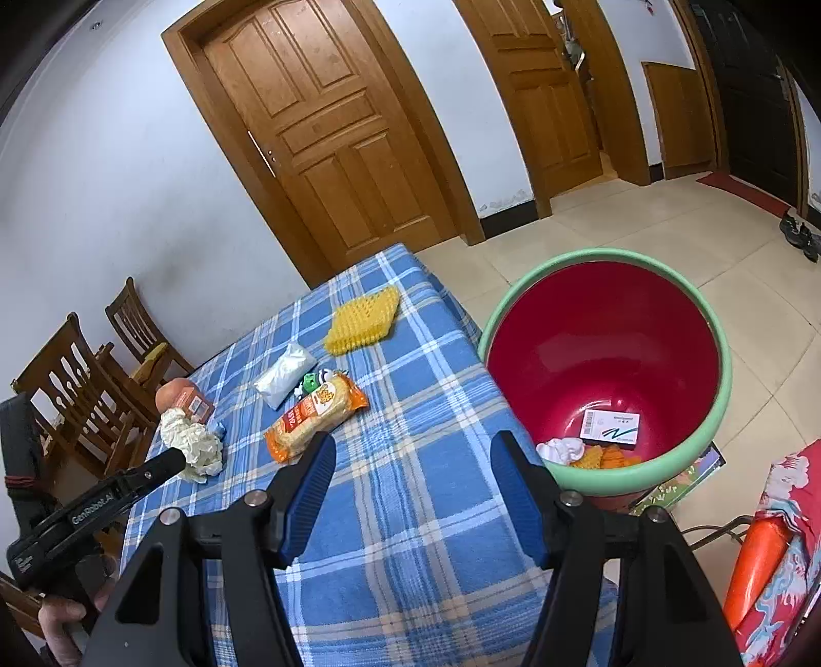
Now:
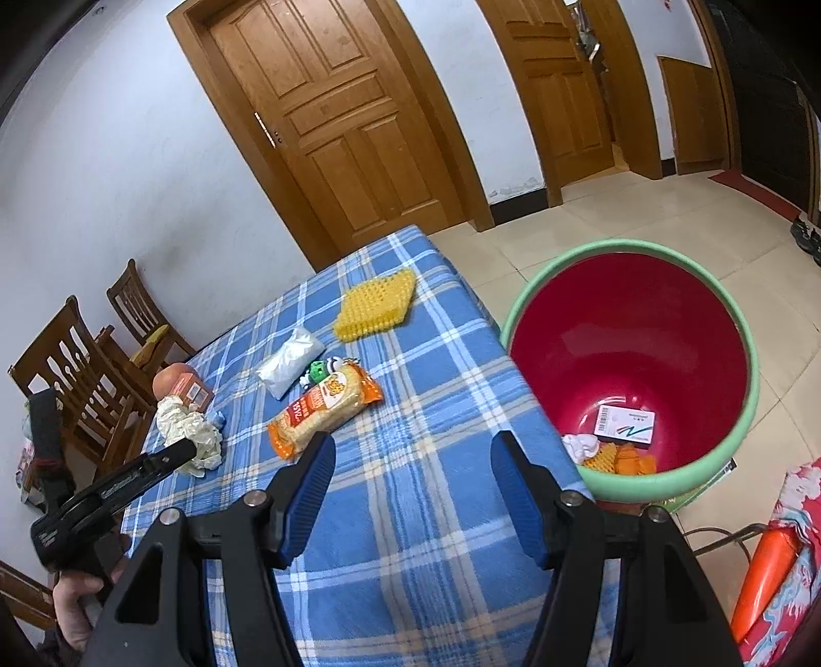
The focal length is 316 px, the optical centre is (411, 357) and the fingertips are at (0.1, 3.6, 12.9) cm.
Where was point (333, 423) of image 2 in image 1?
[324, 429]
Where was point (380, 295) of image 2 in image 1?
[367, 311]
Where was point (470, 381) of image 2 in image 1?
[446, 387]
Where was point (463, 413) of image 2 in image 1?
[439, 416]
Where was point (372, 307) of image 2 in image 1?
[360, 322]
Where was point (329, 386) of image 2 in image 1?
[320, 395]
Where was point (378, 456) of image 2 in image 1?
[364, 456]
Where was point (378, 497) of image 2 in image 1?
[364, 493]
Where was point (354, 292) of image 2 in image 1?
[343, 309]
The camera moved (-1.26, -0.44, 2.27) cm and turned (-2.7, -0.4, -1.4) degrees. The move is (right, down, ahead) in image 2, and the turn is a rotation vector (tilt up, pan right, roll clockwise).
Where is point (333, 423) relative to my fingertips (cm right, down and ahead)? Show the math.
In image 1: (324, 429)
Lens distortion: too large to triangulate
Depth by eye ≈ 22.5 cm
Right of the camera ≈ -5.7 cm
Down from the camera ≈ 4.9 cm
Offset = (right, down, depth) − fingertips = (-5.7, 4.9, 22.5) − (0.1, 3.6, 12.9) = (-5.8, 1.3, 9.6) cm
Between the fingers? no
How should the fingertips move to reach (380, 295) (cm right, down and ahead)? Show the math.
In image 1: (367, 311)
Lens distortion: small
Without the rotation = (367, 311) rotated by (2.7, 0.4, 1.4) degrees = (370, 295)
Disparity in x = 370 − 380 = -10 px
Pixels from centre = 370 − 411 = -41 px
Depth = (focal length × move right − pixels from centre × move ahead) ÷ disparity = (316 × (-1.26) − (-41) × 2.27) ÷ (-10) = (-398.16 − (-93.07)) ÷ (-10) = -305.09 ÷ (-10) = 30.5 cm
Right of the camera = (x − centre x) × depth ÷ focal length = (380 − 411) × 30.5 ÷ 316 = -3.0 cm
Down from the camera = (y − centre y) × depth ÷ focal length = (295 − 357) × 30.5 ÷ 316 = -6.0 cm
Offset = (right, down, depth) − fingertips = (-3.0, -6.0, 30.5) − (0.1, 3.6, 12.9) = (-3.1, -9.6, 17.6) cm
Between the fingers? no
